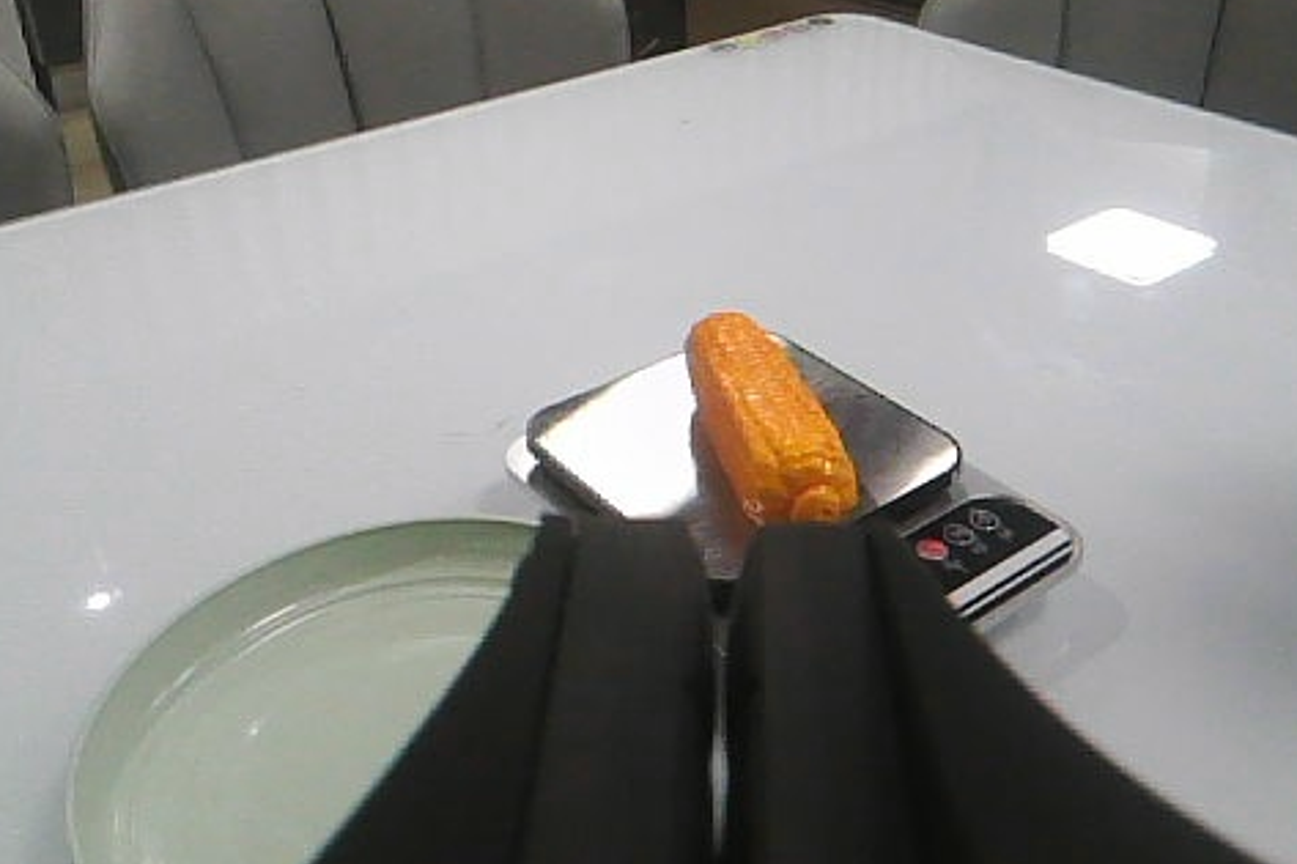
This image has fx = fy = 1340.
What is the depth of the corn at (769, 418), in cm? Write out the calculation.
Actual size ≈ 4.4 cm
Edge pixels: (712, 448), (815, 396)
Apparent size = √((815 - 712)² + (448 - 396)²) = 115 px
Depth = focal length × actual size / apparent size = 1340 × 4.4 / 115 = 51.3 cm
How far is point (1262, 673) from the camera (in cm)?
48.0
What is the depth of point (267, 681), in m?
0.47
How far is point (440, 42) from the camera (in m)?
1.27
